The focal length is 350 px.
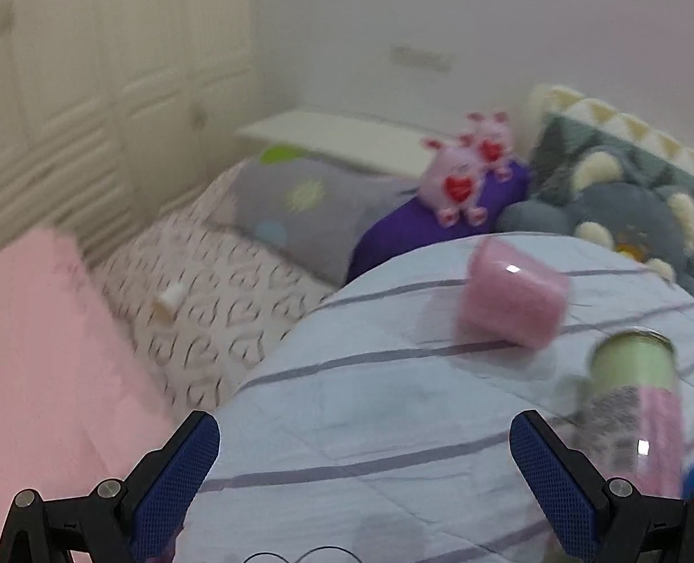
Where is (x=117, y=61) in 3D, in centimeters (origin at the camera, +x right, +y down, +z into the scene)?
(-95.2, -93.3, 100.7)

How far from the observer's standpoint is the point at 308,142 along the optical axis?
1.185 metres

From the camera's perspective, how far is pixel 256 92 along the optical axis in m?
1.632

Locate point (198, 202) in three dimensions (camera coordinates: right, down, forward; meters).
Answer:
(-0.559, -0.304, 1.224)

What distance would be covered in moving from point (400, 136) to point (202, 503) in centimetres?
127.0

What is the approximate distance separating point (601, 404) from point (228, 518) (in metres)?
0.208

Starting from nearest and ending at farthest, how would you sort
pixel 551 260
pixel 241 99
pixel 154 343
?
pixel 551 260 → pixel 154 343 → pixel 241 99

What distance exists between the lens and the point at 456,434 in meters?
0.178

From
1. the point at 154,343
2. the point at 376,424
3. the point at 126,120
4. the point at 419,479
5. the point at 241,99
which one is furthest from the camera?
the point at 241,99

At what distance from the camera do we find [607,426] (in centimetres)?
13.0

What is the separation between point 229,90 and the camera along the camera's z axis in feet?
4.954

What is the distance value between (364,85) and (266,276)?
2.997 feet

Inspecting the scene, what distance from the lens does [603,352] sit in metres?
0.169

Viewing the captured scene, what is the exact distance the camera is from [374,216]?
2.794ft

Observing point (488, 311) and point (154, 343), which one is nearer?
point (488, 311)

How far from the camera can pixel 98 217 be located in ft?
4.141

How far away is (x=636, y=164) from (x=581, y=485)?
94.4 cm

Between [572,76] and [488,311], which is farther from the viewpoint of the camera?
[572,76]

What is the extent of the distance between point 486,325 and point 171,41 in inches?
66.67

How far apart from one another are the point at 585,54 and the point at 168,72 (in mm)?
1587

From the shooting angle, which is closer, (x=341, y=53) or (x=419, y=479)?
(x=419, y=479)

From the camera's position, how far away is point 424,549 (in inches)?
5.16

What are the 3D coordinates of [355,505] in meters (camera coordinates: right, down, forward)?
(0.003, 0.112, 0.150)
